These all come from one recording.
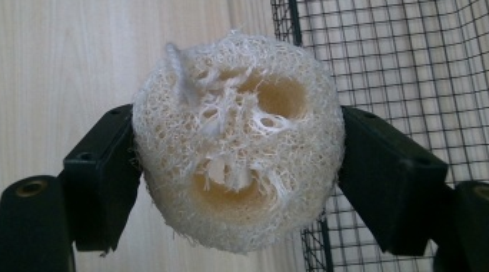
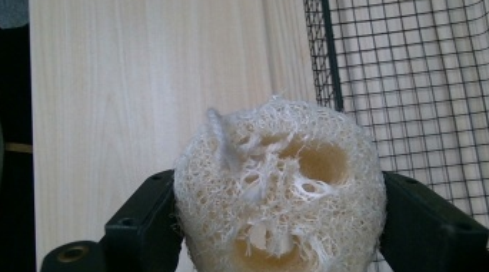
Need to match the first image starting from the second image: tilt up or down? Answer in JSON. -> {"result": "down"}
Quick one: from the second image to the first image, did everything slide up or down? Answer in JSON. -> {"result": "up"}
